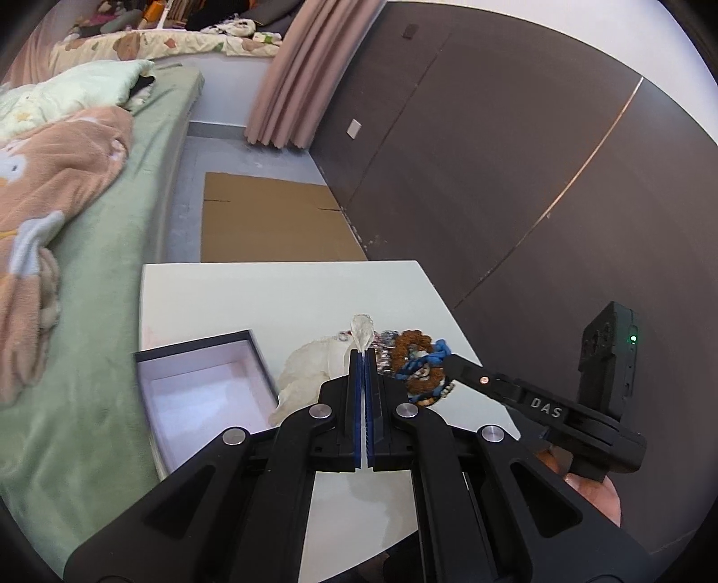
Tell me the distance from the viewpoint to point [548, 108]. 51.4 centimetres.
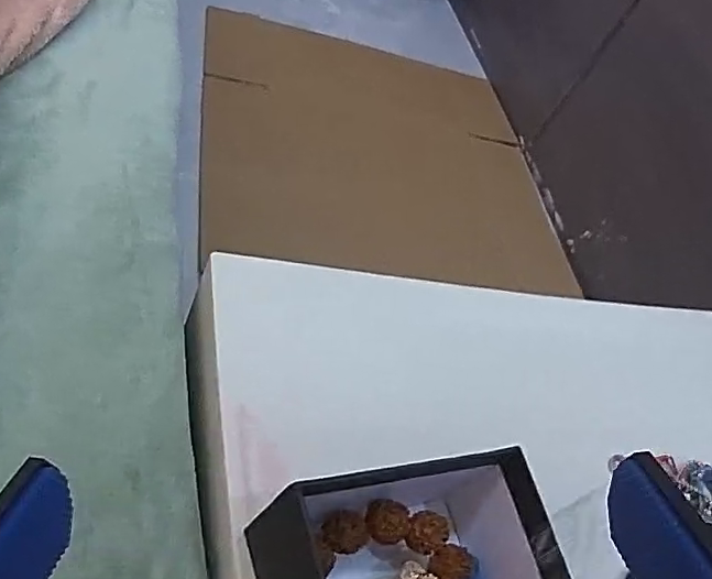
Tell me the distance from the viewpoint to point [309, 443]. 30.0 centimetres.
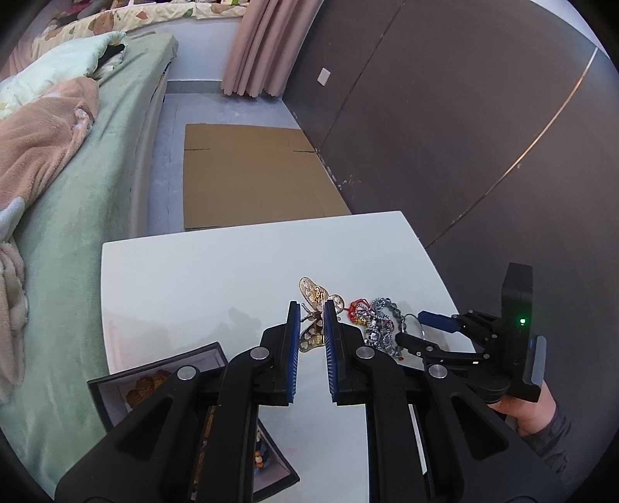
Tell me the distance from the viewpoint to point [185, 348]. 17.2 centimetres.
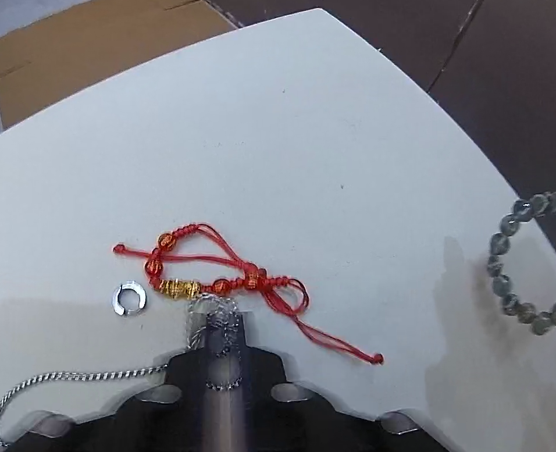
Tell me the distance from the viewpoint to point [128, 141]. 15.7 centimetres.
